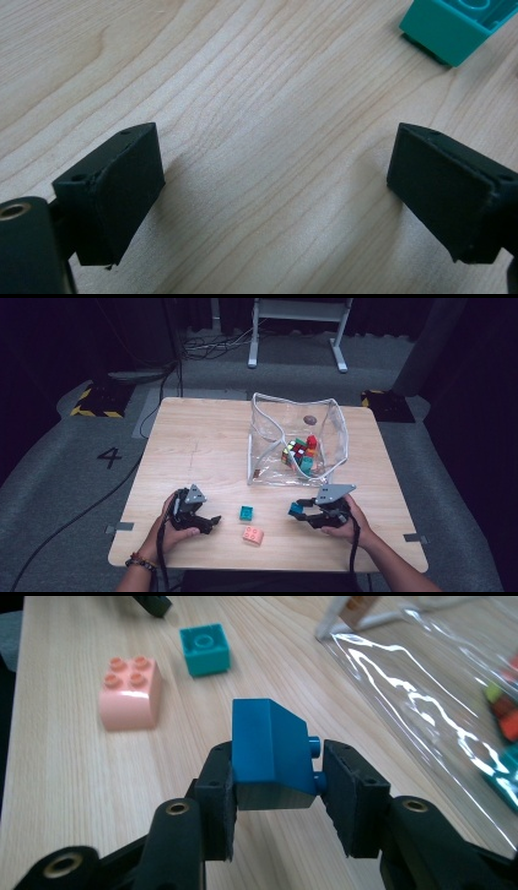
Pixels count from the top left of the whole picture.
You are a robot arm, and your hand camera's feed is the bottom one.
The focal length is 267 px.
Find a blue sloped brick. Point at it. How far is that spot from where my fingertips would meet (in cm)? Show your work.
Where the fingertips would meet: at (280, 758), depth: about 11.2 cm
Blue sloped brick: at (269, 750), depth: about 8.5 cm
Ahead = object depth - fingertip depth = 8.5 - 11.2 = -2.7 cm
Right of the fingertips: about -0.5 cm
Down from the fingertips: about -0.4 cm
Total distance = sqrt(ahead^2 + right^2 + down^2) = sqrt((-2.7)^2 + (-0.5)^2 + (-0.4)^2) = 2.8 cm
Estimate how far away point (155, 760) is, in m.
0.163
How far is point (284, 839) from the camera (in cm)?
13.9
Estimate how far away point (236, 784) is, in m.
0.084
